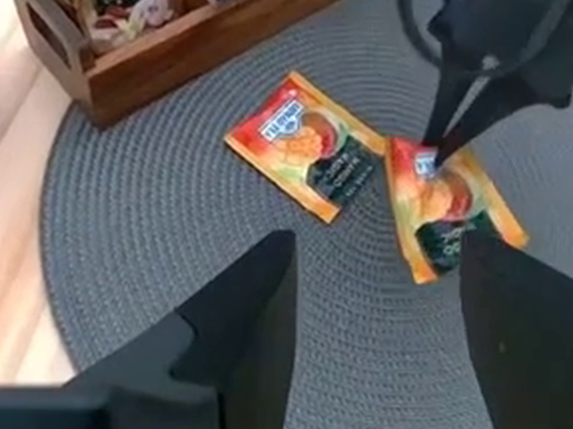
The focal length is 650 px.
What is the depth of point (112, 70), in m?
0.326
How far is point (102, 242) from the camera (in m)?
0.328
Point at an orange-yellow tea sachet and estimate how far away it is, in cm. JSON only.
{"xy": [310, 146], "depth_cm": 37.3}
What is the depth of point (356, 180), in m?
0.369
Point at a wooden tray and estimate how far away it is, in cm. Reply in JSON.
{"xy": [114, 82], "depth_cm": 33.5}
